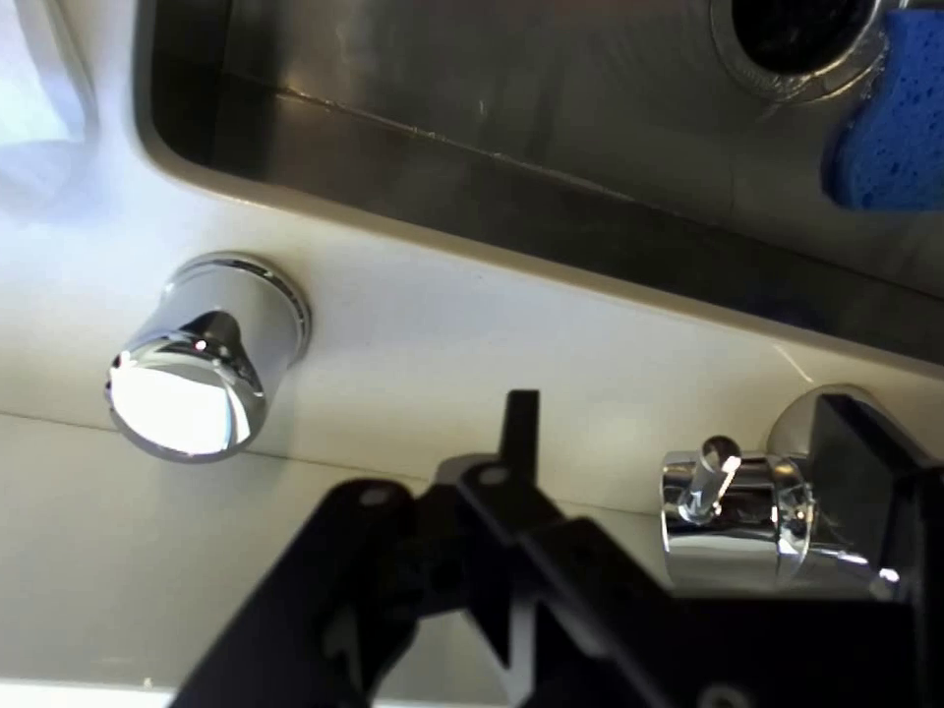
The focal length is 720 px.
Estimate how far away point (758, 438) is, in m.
0.314
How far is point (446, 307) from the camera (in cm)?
25.6
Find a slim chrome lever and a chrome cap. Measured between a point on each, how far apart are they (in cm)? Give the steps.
Slim chrome lever: pixel (717, 478), depth ≈ 22.7 cm
Chrome cap: pixel (204, 358), depth ≈ 19.1 cm
Difference in the image plane ≈ 14.9 cm
Depth difference = 22.7 - 19.1 = 3.6 cm
Straight-line distance = √(difference in the image plane² + depth difference²) = √(14.9² + 3.6²) = 15.3 cm
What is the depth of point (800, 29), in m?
0.400
